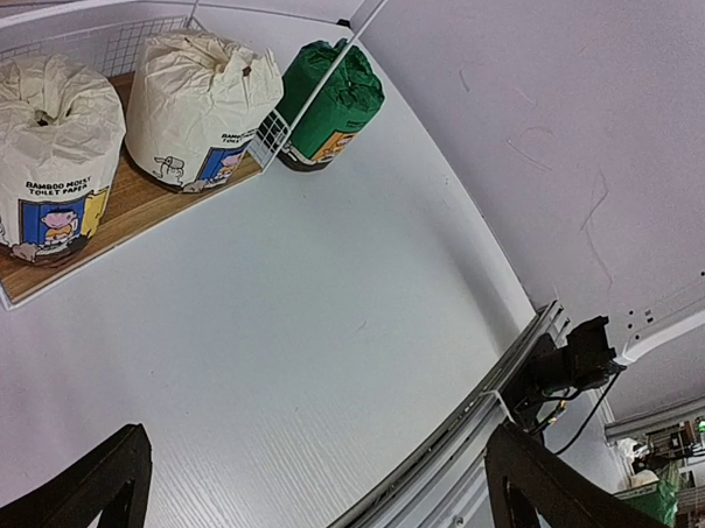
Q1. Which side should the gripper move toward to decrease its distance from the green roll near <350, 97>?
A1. right

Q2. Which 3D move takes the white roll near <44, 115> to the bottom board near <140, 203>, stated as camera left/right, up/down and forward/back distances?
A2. right 2.5 centimetres, down 5.0 centimetres, forward 11.8 centimetres

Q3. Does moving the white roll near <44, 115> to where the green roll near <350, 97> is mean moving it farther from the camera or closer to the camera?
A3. farther

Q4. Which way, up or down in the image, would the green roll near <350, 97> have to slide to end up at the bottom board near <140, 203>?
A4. down

